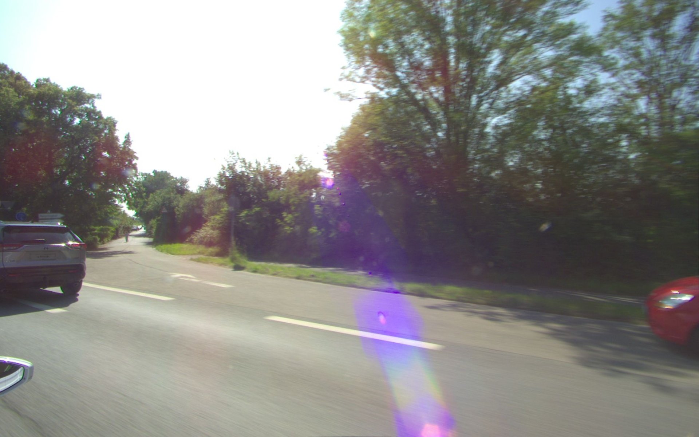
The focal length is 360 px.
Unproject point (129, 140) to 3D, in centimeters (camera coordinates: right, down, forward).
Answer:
(-1777, -658, 2884)

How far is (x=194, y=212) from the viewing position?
38686 millimetres

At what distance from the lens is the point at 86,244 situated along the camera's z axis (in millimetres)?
7401

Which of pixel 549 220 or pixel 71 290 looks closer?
pixel 71 290

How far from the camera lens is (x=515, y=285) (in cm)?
1108

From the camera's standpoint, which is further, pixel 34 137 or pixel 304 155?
pixel 34 137

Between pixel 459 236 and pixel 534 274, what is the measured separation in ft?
9.99

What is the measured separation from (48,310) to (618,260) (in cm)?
1449

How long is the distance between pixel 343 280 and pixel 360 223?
601 cm

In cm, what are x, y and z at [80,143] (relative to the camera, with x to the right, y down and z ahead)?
(-2064, -600, 2736)

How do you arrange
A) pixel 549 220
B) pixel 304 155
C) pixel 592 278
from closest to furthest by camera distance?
pixel 592 278, pixel 549 220, pixel 304 155

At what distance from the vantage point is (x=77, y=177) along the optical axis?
30259 millimetres

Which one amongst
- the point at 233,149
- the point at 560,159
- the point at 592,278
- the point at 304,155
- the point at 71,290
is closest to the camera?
the point at 71,290

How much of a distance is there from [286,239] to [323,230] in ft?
9.25

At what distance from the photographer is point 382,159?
16682 millimetres

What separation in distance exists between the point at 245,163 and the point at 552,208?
19.5 m

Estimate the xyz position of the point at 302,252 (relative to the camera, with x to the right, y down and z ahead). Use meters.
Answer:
(-2.53, 1.44, 19.15)

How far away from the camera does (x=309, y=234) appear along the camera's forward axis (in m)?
19.2

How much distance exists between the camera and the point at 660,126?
41.4 ft

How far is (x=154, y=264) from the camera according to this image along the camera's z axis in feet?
52.4

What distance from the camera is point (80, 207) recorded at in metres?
33.3

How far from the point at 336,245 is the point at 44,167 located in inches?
1211

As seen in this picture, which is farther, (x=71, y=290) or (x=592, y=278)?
(x=592, y=278)
